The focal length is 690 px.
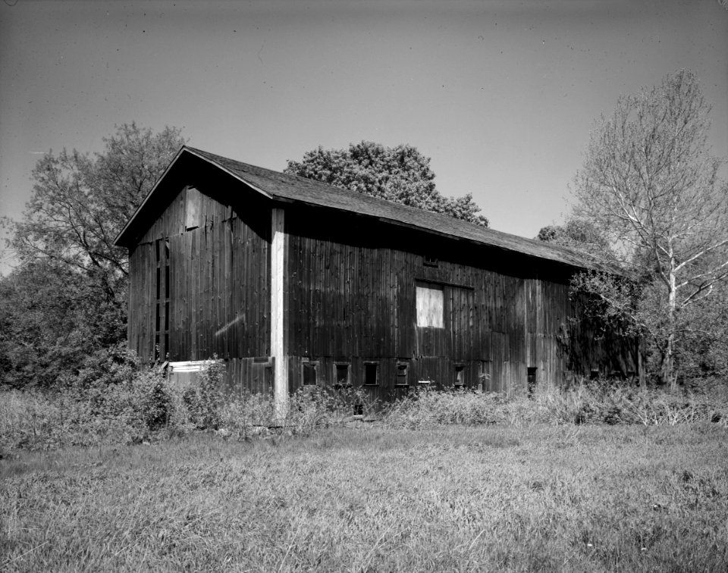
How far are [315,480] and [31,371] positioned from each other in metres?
29.3

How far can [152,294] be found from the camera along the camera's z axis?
74.8 ft

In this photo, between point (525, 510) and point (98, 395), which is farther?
point (98, 395)

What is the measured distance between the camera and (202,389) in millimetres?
17594

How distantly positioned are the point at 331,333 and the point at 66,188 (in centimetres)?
2078

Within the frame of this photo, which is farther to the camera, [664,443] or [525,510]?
[664,443]

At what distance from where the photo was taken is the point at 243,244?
64.0 feet

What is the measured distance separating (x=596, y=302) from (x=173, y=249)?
18.0 metres

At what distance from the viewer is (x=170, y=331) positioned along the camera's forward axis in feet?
71.6

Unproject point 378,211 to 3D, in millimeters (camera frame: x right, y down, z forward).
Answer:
(443, -2359, 21688)

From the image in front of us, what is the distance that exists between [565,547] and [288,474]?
4.34 m

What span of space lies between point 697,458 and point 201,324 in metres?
14.0

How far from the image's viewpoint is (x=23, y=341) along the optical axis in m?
33.8

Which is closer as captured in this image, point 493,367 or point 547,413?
point 547,413

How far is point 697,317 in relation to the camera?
2523 centimetres

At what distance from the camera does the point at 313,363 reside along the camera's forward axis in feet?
61.3

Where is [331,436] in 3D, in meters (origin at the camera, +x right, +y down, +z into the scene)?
(-0.69, 3.15, 14.35)

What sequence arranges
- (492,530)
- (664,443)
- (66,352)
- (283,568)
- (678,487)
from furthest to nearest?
(66,352) > (664,443) > (678,487) > (492,530) > (283,568)

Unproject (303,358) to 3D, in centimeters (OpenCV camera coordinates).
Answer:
(-162, 195, 1848)

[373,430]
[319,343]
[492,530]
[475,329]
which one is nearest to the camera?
[492,530]

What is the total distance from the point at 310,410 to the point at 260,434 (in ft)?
6.27

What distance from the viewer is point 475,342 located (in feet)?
78.5

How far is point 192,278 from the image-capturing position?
21.1 m
